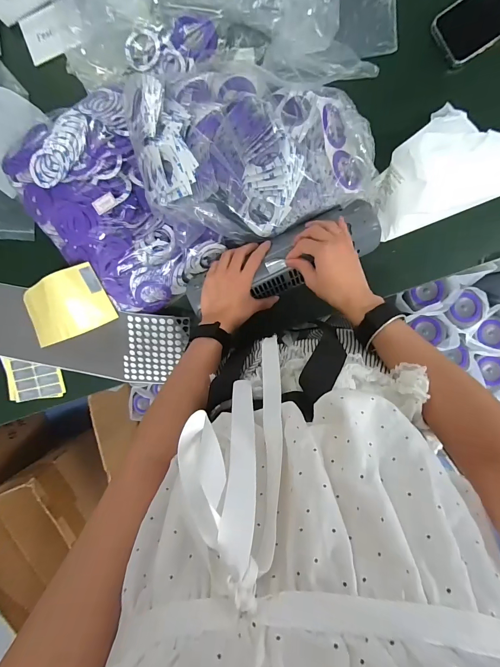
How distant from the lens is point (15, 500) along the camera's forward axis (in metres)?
1.065

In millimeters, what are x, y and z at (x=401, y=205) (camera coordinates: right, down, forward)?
(228, -193, 467)

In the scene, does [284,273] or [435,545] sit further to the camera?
[284,273]

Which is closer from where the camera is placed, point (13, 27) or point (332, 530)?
point (332, 530)

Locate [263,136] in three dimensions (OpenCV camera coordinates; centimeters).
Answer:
(2.0, -28.2, 44.6)

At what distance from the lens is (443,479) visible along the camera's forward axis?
0.208m

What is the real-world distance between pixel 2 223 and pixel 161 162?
38.3cm

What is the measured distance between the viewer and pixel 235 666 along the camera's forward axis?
0.132 meters

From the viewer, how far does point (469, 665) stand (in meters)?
0.125

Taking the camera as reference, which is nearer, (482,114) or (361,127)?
(361,127)

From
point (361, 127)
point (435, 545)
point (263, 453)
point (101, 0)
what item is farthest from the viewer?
point (101, 0)

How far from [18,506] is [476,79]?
164.7cm

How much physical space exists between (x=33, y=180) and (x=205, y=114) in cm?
30.2

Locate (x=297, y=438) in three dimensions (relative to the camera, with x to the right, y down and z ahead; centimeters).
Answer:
(3.3, 7.3, 21.5)

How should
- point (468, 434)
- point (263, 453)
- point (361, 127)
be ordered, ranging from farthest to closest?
point (361, 127), point (468, 434), point (263, 453)

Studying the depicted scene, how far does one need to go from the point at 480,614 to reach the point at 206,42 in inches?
28.78

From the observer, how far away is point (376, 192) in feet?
1.631

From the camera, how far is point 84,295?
51.9 cm

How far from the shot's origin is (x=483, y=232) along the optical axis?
20.27 inches

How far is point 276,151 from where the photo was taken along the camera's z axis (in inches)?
17.52

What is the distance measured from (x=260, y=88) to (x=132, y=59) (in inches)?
9.04

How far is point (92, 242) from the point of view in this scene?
0.514 meters

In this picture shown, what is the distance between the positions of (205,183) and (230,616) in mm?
494
